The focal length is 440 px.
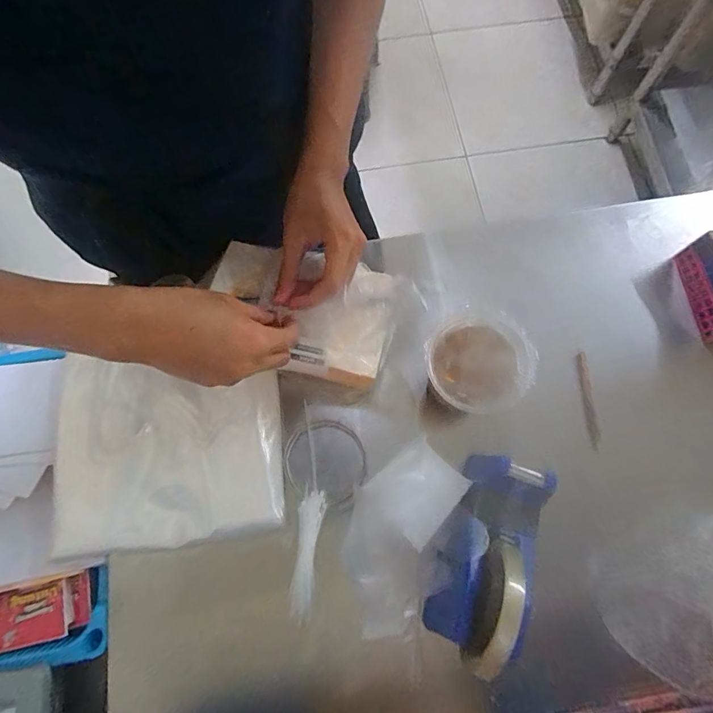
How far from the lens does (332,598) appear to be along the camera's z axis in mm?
395

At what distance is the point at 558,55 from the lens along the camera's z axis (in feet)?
5.821

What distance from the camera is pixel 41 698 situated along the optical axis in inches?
14.09

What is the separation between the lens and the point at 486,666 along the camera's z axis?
308mm

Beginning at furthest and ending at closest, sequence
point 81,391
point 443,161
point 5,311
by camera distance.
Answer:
point 443,161, point 81,391, point 5,311

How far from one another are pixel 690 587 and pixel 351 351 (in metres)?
0.338

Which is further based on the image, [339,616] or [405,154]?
[405,154]

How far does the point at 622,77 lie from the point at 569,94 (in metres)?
0.276

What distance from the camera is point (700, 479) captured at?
1.422 feet

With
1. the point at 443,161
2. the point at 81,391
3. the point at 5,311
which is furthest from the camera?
the point at 443,161

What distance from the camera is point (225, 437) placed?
1.393 ft

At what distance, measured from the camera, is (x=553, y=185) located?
155.3 centimetres

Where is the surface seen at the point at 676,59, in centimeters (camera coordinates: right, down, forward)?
(99.9, -92.6, 136.1)

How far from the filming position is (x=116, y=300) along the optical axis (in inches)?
11.22

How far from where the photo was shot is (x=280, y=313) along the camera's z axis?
1.304 ft

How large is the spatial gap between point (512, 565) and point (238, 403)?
0.919ft

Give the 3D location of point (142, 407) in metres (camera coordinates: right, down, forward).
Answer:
(-0.209, 0.050, 0.428)

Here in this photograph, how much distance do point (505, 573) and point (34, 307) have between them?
1.219 ft

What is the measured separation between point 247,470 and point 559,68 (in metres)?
2.079

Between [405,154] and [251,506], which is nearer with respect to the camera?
[251,506]

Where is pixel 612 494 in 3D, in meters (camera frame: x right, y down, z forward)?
(0.245, 0.132, 0.418)

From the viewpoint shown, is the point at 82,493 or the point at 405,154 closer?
the point at 82,493

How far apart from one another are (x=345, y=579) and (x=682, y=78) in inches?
70.69
